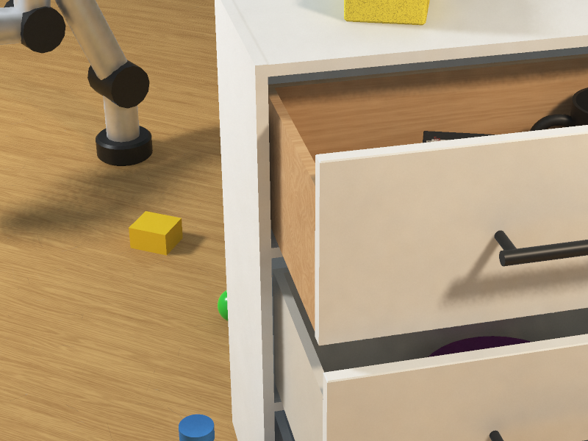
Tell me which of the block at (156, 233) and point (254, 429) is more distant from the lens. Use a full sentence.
Looking at the block at (156, 233) and point (254, 429), the one further back is the block at (156, 233).
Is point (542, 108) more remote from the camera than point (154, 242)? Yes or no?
no
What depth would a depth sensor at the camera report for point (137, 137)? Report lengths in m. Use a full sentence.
In camera coordinates, point (137, 137) has a depth of 1.82 m.
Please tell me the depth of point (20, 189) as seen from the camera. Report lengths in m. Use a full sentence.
Seen from the camera, point (20, 189) lies at a depth of 1.75 m.
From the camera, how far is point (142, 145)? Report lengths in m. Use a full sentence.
The estimated depth of point (142, 145) from the camera is 1.81 m.
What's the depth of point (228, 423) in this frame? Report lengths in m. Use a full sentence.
Relative to the camera, point (228, 423) sits at a depth of 1.27 m.
